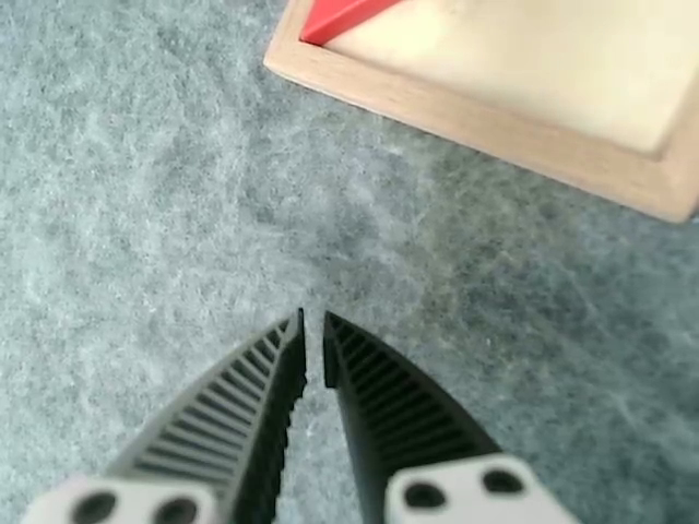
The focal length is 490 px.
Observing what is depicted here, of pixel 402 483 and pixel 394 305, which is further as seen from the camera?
pixel 394 305

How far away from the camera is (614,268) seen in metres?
0.12

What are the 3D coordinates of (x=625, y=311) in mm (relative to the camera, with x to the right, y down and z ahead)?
(65, 10, 117)

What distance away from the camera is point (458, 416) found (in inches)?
3.50

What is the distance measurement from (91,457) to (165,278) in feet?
0.25

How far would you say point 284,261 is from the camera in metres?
0.16

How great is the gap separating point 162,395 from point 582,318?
0.14 m

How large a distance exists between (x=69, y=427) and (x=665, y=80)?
0.22 meters

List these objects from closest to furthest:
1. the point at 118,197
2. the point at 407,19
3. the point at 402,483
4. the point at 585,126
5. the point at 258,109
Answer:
1. the point at 402,483
2. the point at 585,126
3. the point at 407,19
4. the point at 258,109
5. the point at 118,197

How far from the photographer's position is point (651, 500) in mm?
113

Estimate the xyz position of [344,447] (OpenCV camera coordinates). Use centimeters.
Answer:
(-0.1, 5.1, 14.3)

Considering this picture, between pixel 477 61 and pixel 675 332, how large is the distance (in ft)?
0.27

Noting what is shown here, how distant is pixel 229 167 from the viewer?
16.6cm

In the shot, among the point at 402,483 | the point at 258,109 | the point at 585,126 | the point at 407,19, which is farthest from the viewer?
the point at 258,109

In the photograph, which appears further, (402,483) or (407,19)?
(407,19)

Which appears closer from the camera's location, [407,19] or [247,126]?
[407,19]

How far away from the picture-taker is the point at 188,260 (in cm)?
17.2

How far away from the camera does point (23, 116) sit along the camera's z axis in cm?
21.2

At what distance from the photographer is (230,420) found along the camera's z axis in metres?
0.09

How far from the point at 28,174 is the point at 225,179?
0.336 feet

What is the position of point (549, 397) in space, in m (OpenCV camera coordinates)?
(0.050, 0.032, 0.123)

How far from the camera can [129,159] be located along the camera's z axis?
0.608 ft
